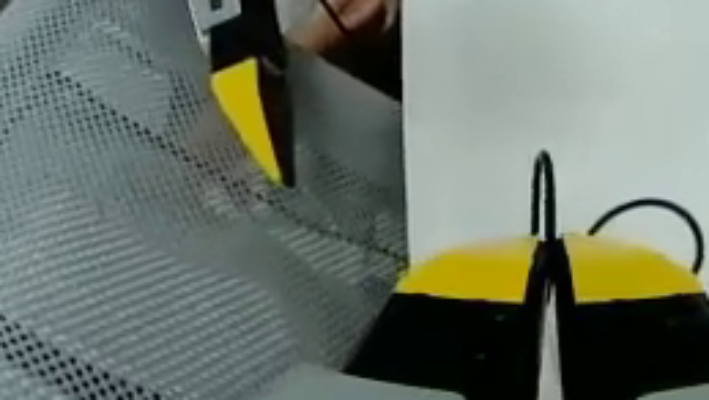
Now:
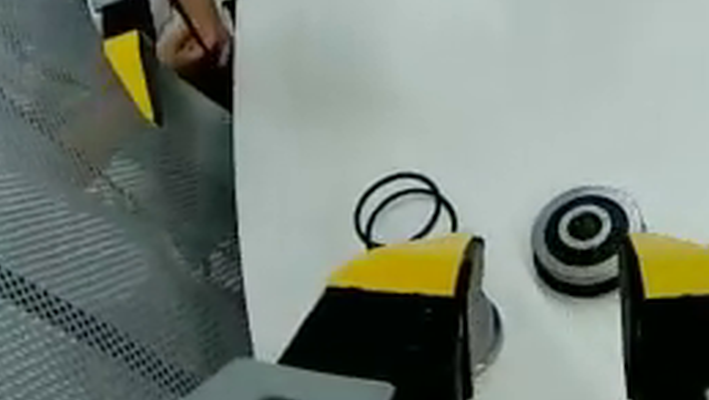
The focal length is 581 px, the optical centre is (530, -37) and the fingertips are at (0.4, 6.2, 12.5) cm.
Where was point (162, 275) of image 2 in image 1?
[285, 337]
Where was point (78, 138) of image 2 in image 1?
[181, 168]
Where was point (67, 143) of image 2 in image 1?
[163, 177]
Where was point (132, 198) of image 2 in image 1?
[246, 243]
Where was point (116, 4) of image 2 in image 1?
[227, 23]
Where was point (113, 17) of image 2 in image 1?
[223, 40]
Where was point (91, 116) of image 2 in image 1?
[199, 136]
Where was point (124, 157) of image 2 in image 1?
[239, 194]
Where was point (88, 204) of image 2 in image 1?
[190, 255]
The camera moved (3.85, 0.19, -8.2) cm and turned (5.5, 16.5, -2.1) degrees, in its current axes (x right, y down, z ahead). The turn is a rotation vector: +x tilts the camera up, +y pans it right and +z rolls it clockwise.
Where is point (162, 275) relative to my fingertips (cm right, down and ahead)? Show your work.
Match in image 1: (285, 337)
Lens distortion: large, but it has little effect on this depth
Without the rotation = (285, 337) rotated by (-5.5, -16.5, 2.1) degrees = (0, 497)
Shift in y = 497 - 275 = 222 px
Pixels from centre = 497 - (-37) = 534 px
Depth = (focal length * move down - pixels from centre * move ahead) / shift = (581 * 0.19 - 534 * (-8.2)) / 222 = (110.39 - (-4378.8)) / 222 = 4489.19 / 222 = 20.2 cm
Right of the camera ≈ -17.2 cm
Down from the camera ≈ 14.6 cm
Offset = (right, down, depth) - fingertips = (-17.2, 14.6, 20.2) - (0.4, 6.2, 12.5) = (-17.6, 8.4, 7.7) cm
Between the fingers? no
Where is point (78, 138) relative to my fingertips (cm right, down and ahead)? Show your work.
Match in image 1: (181, 168)
Lens distortion: too large to triangulate
Depth by eye ≈ 21.7 cm
Right of the camera ≈ -22.9 cm
Down from the camera ≈ 8.8 cm
Offset = (right, down, depth) - fingertips = (-22.9, 8.8, 21.7) - (0.4, 6.2, 12.5) = (-23.3, 2.6, 9.2) cm
Between the fingers? no
